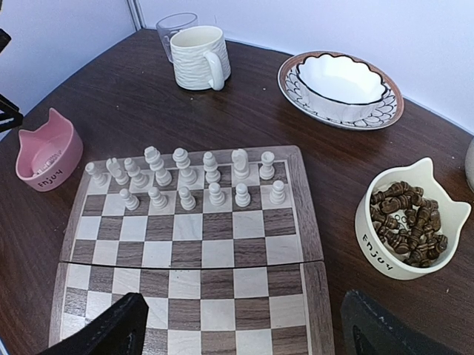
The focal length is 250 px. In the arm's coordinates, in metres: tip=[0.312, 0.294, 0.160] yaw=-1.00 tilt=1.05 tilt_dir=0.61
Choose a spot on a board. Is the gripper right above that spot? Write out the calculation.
Board: at (227, 249)
Where the gripper would land: (254, 323)
Offset right in the image ≈ -0.024 m
Offset up in the image ≈ 0.070 m
Image right, in the arm's axes = (cos(yaw), sin(yaw)) = (cos(-1.00), sin(-1.00)) = (0.540, -0.841)
Image up, in the arm's axes = (-sin(yaw), cos(yaw)) = (0.841, 0.540)
Move = offset right * image right + offset up * image up = -0.024 * (0.540, -0.841) + 0.070 * (0.841, 0.540) = (0.046, 0.058) m
New position = tip + move = (0.312, 0.294) + (0.046, 0.058) = (0.358, 0.352) m
Length of the move = sqrt(0.046^2 + 0.058^2) = 0.074 m
Lined up (within 0.02 m)? 0.074 >= 0.02, so no
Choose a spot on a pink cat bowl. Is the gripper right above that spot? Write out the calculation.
Pink cat bowl: at (49, 154)
Where the gripper would land: (254, 323)
Offset right in the image ≈ -0.340 m
Offset up in the image ≈ 0.224 m
Image right, in the arm's axes = (cos(yaw), sin(yaw)) = (cos(-1.00), sin(-1.00)) = (0.540, -0.841)
Image up, in the arm's axes = (-sin(yaw), cos(yaw)) = (0.841, 0.540)
Move = offset right * image right + offset up * image up = -0.340 * (0.540, -0.841) + 0.224 * (0.841, 0.540) = (0.005, 0.407) m
New position = tip + move = (0.312, 0.294) + (0.005, 0.407) = (0.317, 0.701) m
Length of the move = sqrt(0.005^2 + 0.407^2) = 0.407 m
Lined up (within 0.02 m)? 0.407 >= 0.02, so no
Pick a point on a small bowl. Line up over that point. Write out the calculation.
Small bowl: at (455, 212)
Where the gripper would land: (254, 323)
Offset right in the image ≈ 0.236 m
Offset up in the image ≈ 0.080 m
Image right, in the arm's axes = (cos(yaw), sin(yaw)) = (cos(-1.00), sin(-1.00)) = (0.540, -0.841)
Image up, in the arm's axes = (-sin(yaw), cos(yaw)) = (0.841, 0.540)
Move = offset right * image right + offset up * image up = 0.236 * (0.540, -0.841) + 0.080 * (0.841, 0.540) = (0.195, -0.155) m
New position = tip + move = (0.312, 0.294) + (0.195, -0.155) = (0.507, 0.139) m
Length of the move = sqrt(0.195^2 + (-0.155)^2) = 0.249 m
Lined up to begin with (within 0.02 m)? 0.249 >= 0.02, so no
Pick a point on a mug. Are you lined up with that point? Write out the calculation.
Mug: at (201, 64)
Where the gripper would land: (254, 323)
Offset right in the image ≈ -0.070 m
Offset up in the image ≈ 0.352 m
Image right, in the arm's axes = (cos(yaw), sin(yaw)) = (cos(-1.00), sin(-1.00)) = (0.540, -0.841)
Image up, in the arm's axes = (-sin(yaw), cos(yaw)) = (0.841, 0.540)
Move = offset right * image right + offset up * image up = -0.070 * (0.540, -0.841) + 0.352 * (0.841, 0.540) = (0.258, 0.249) m
New position = tip + move = (0.312, 0.294) + (0.258, 0.249) = (0.570, 0.543) m
Length of the move = sqrt(0.258^2 + 0.249^2) = 0.359 m
Lined up (within 0.02 m)? 0.359 >= 0.02, so no
